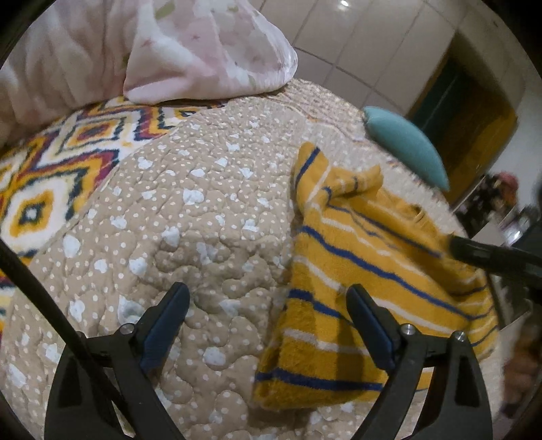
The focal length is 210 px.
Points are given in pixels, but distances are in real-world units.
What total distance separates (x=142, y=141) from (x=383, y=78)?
6.808 ft

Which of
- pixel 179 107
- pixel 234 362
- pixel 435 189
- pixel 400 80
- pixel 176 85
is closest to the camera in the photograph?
pixel 234 362

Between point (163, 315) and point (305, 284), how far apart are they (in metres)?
0.07

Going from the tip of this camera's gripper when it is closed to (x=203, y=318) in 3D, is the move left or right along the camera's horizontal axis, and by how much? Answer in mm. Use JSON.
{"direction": "left", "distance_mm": 34}

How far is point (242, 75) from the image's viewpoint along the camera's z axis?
328 millimetres

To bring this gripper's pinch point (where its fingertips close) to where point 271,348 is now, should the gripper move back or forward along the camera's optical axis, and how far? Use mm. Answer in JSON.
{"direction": "back", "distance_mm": 32}

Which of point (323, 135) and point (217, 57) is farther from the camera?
point (323, 135)

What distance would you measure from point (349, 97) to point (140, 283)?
2.09 metres

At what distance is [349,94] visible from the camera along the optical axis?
1530 millimetres

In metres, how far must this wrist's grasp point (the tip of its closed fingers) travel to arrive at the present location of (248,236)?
0.04

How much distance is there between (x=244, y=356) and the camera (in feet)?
0.31

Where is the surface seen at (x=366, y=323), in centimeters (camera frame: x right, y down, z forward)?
(4.6, 4.5, 8.2)

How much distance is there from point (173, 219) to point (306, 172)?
0.422 ft

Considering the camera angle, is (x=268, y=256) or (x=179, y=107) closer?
(x=268, y=256)

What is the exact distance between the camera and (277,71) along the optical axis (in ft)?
1.48

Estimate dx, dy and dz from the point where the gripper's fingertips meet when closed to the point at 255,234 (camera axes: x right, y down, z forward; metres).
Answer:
(-0.008, -0.029, 0.021)

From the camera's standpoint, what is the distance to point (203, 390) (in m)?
0.07

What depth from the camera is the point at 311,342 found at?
0.287 feet

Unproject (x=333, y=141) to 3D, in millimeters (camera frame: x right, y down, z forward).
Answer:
(136, -175, 387)

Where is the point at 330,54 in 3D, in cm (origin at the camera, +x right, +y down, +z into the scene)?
(54.9, -152.0, 130.1)

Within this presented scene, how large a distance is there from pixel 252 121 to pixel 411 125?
0.71 meters

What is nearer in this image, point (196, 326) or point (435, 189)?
point (196, 326)

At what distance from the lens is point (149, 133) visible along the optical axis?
7.41 inches

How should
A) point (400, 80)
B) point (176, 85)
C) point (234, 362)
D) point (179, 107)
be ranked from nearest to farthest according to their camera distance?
point (234, 362) → point (176, 85) → point (179, 107) → point (400, 80)

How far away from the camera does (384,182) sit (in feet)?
1.18

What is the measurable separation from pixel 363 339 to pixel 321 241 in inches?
2.54

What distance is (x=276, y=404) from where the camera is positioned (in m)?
0.07
